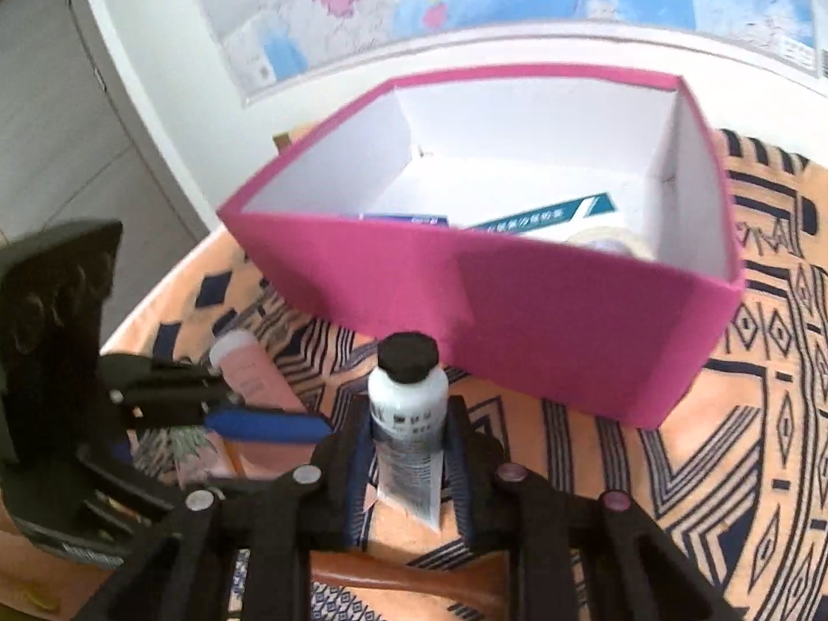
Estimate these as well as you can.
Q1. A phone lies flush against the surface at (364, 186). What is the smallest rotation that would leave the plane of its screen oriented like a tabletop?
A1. 90 degrees

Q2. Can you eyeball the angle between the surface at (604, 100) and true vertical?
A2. 2 degrees

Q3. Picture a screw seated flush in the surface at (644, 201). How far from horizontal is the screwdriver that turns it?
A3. 87 degrees

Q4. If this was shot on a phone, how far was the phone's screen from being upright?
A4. 45 degrees

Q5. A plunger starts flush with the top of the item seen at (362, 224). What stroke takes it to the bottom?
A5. 9.9 cm

